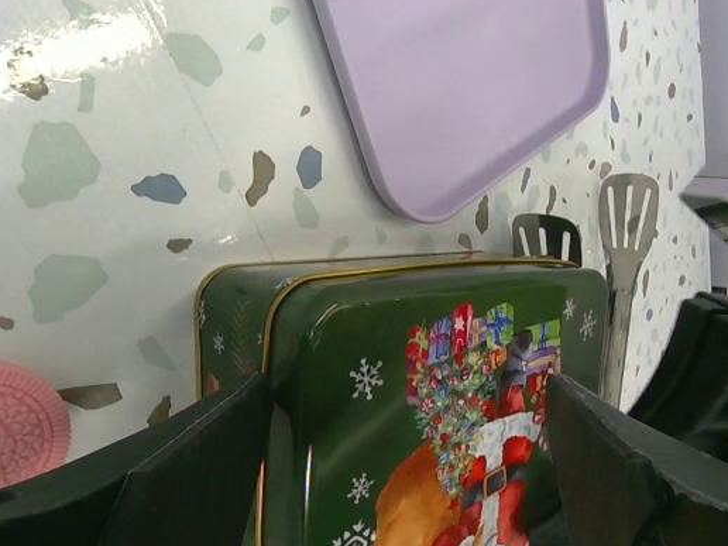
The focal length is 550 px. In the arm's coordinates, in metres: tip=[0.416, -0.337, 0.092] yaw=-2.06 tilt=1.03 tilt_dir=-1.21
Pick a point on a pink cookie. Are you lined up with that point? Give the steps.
Pink cookie: pixel (21, 414)
Where the gripper would land if it went straight down: (367, 371)
Error right in the picture ≈ -0.071 m
Error up in the picture ≈ -0.009 m
Picture right, in the arm's axes = (cos(yaw), sin(yaw)) = (cos(-2.06), sin(-2.06)) = (-0.470, -0.883)
Picture up, in the arm's axes = (-sin(yaw), cos(yaw)) = (0.883, -0.470)
Move = error right × picture right + error up × picture up = -0.071 × (-0.470, -0.883) + (-0.009) × (0.883, -0.470) = (0.025, 0.067) m
Goal = tip + move = (0.416, -0.337) + (0.025, 0.067) = (0.441, -0.270) m
Distance to move = √(0.025² + 0.067²) = 0.072 m
Lined up (within 0.02 m)? 0.072 ≥ 0.02, so no
